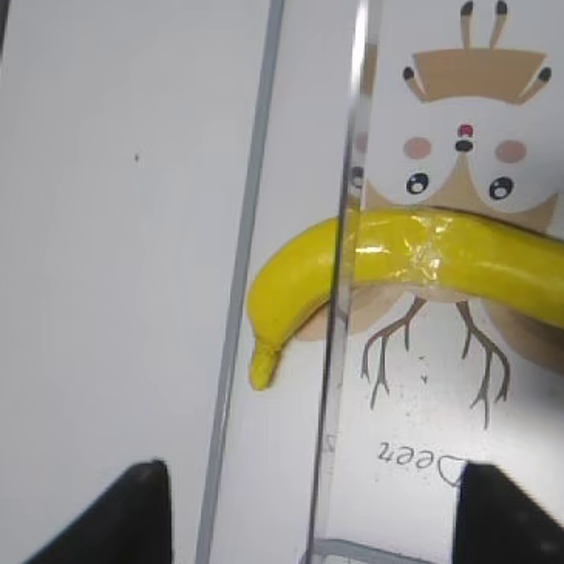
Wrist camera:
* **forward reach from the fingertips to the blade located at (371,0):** 0.282 meters
